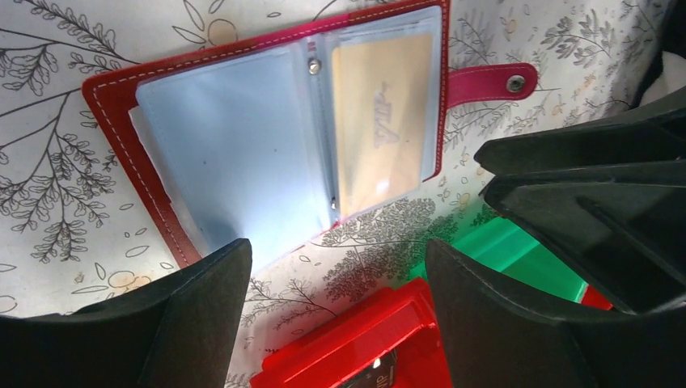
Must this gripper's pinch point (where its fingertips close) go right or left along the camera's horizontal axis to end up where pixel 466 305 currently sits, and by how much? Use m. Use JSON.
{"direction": "right", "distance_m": 0.037}

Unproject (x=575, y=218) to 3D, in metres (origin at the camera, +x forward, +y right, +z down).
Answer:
(0.142, 0.095, 0.009)

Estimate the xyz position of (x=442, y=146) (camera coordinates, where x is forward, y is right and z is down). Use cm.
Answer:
(22.1, 6.2, -3.2)

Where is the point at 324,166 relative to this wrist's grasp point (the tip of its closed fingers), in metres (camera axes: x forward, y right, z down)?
(0.015, -0.007, -0.034)

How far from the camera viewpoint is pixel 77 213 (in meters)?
0.125

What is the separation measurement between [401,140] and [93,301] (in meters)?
0.158

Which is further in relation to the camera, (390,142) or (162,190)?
(390,142)

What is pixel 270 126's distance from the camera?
13.9 cm

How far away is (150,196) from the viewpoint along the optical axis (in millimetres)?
130

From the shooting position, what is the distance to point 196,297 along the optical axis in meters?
0.093

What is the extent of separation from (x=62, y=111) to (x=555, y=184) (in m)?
0.177

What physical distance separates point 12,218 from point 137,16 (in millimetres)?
79

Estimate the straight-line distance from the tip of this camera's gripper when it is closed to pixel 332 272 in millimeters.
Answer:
74

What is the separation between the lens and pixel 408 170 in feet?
0.647

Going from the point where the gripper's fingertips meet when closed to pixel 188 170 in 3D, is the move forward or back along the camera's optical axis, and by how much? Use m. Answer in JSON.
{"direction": "back", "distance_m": 0.023}

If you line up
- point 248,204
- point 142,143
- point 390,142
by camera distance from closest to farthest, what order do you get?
point 142,143, point 248,204, point 390,142

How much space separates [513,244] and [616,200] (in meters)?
0.124

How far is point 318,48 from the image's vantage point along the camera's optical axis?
0.138 m

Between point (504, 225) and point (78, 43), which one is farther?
point (504, 225)

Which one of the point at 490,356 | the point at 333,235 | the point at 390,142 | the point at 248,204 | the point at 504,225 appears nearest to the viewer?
the point at 490,356

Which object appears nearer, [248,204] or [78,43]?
[78,43]

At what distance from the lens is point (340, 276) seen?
0.732ft

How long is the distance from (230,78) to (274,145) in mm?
32

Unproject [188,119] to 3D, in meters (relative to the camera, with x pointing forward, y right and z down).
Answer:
(0.119, -0.054, -0.027)

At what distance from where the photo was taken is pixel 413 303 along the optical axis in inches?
8.47

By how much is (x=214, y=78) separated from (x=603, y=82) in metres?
0.334

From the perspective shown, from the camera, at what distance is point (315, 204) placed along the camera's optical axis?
0.171 m
